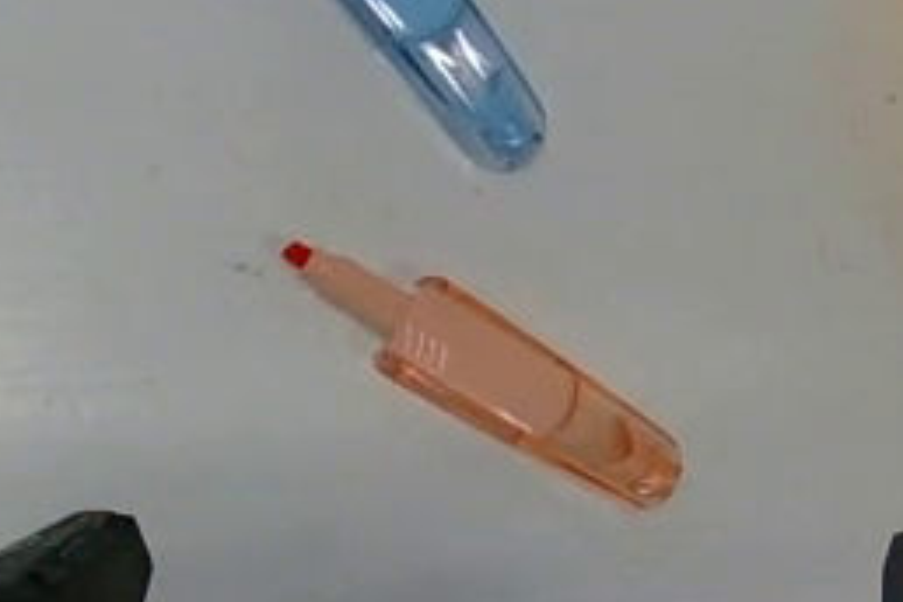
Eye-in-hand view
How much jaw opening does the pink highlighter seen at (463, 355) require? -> 2.8 centimeters
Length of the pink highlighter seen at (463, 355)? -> 11.7 centimeters
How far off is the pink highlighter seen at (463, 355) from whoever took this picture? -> 33.1 centimeters
